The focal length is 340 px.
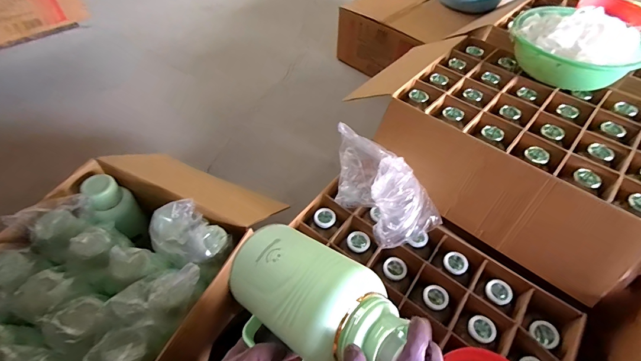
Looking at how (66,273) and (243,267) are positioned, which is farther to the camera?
(66,273)

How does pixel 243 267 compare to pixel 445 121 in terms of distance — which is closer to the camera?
pixel 243 267

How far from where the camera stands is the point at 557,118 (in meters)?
0.931

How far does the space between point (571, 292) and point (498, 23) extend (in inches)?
37.84

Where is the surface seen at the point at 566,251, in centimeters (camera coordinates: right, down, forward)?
(55.1, 16.0, 76.2)

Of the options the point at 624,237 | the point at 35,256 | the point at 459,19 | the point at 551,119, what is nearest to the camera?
the point at 624,237

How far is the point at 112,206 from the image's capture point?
2.949 ft

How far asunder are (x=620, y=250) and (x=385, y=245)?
0.488 metres

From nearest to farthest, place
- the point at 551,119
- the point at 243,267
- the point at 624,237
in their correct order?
1. the point at 243,267
2. the point at 624,237
3. the point at 551,119

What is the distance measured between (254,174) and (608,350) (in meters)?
1.256

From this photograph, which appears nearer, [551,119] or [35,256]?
[35,256]

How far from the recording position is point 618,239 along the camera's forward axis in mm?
709

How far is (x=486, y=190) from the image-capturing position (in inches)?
34.44

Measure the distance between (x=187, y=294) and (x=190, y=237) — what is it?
0.446ft

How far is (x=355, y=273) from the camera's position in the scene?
0.382 m

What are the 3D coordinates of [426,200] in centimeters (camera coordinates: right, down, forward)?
(27.2, 5.1, 87.8)

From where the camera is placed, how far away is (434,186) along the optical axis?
94.2 centimetres

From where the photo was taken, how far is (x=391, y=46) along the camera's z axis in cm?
144.3

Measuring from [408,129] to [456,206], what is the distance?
9.67 inches

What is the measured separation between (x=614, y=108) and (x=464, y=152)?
48.0 centimetres

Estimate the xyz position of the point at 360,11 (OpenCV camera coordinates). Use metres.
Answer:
(0.182, -0.769, 1.549)

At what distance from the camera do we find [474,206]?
0.893 m

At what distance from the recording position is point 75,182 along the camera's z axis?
879 millimetres
